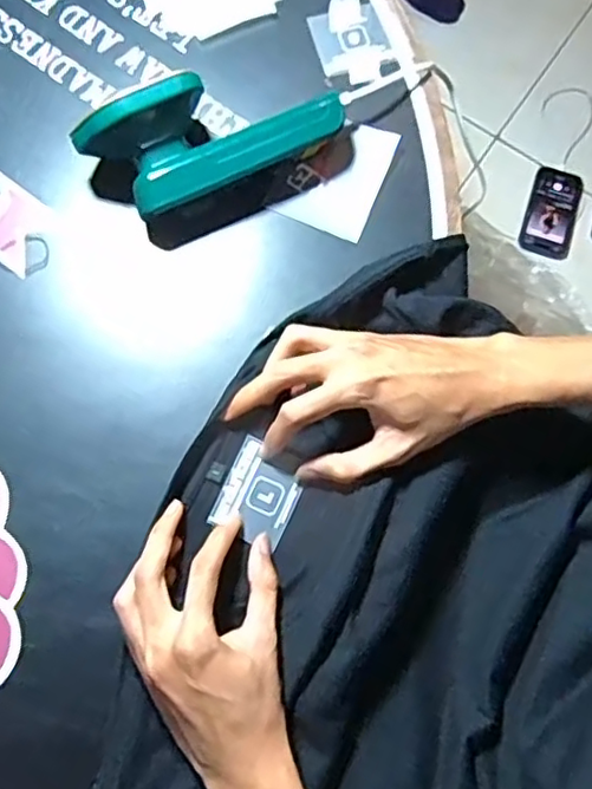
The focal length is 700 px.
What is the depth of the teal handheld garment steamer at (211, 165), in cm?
50.9
